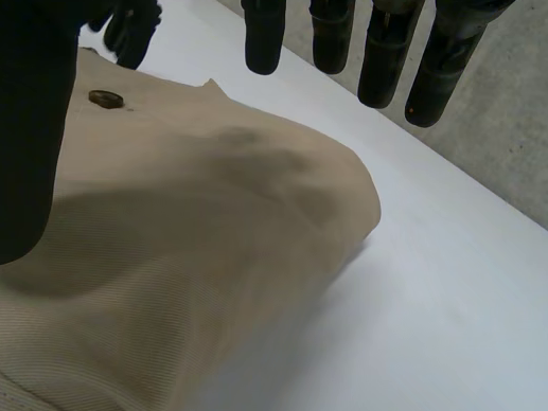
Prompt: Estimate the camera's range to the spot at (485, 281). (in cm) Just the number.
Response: 35.7

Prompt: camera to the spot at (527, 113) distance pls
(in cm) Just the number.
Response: 55.2

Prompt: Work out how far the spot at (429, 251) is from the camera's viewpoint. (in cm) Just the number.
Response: 35.5

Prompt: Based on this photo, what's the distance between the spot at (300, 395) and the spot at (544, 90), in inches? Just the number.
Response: 20.7

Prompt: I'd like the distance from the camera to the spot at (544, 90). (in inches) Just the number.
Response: 21.2

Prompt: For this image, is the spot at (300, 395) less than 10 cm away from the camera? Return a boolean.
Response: False

